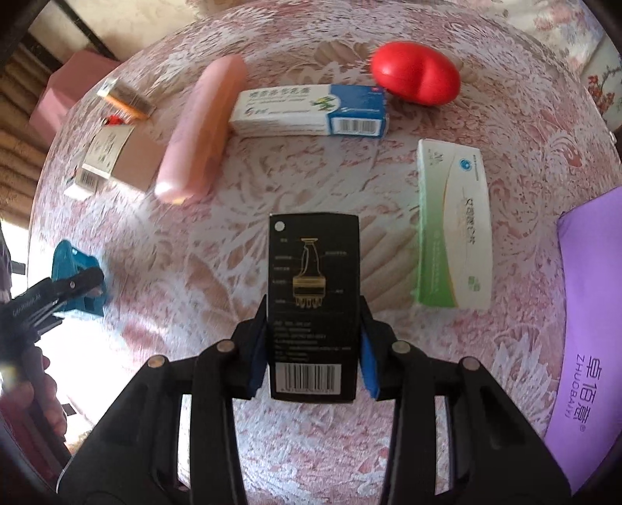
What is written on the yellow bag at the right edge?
The bag at the right edge is purple, not yellow, and it reads ZHUGUANLAN along with some Chinese characters.

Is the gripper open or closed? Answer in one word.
Closed

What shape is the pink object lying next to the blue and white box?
A long rounded cylinder

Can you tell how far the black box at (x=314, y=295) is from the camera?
roughly 94 mm

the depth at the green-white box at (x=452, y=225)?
roughly 119 mm

